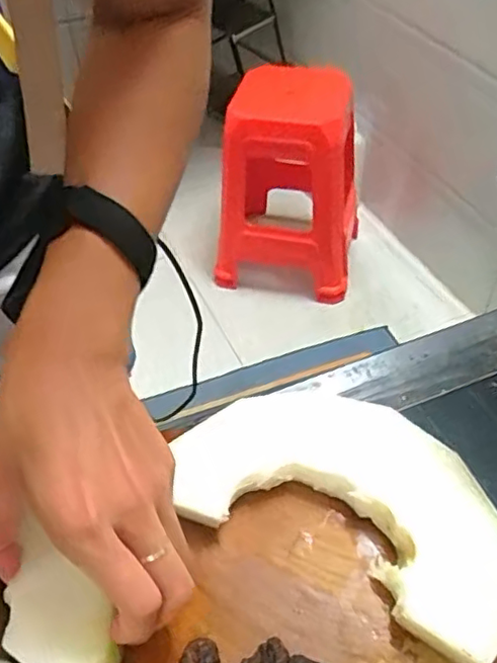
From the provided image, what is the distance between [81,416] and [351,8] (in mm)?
1620

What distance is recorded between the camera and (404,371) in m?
0.503

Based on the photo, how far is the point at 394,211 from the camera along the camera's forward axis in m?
1.730

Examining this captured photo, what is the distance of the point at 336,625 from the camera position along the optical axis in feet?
1.078

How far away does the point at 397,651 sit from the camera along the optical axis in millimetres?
320

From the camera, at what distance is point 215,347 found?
1.634 meters

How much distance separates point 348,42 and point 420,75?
270 mm

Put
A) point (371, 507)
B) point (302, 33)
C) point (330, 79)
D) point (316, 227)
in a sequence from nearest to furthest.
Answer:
point (371, 507) < point (330, 79) < point (316, 227) < point (302, 33)

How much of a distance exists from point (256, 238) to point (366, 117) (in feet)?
1.408

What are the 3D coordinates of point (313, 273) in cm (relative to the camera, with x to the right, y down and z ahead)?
(16.5, -14.3, 159.6)

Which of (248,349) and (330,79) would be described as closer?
(330,79)

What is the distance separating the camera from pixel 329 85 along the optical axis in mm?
1361

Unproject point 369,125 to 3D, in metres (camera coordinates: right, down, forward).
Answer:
(0.317, -0.532, 1.670)

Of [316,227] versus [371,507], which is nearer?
[371,507]

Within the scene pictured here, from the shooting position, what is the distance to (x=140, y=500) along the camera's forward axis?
295 millimetres

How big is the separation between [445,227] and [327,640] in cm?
137.6

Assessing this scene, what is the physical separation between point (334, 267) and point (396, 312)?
0.638 feet

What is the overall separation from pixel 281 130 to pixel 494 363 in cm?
102.9

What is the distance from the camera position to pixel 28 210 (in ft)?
1.767

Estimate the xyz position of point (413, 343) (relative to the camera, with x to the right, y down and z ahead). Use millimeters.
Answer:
(138, 11, 518)

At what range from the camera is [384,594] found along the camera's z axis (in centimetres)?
34.0

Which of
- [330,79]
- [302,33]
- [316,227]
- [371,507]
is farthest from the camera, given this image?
[302,33]
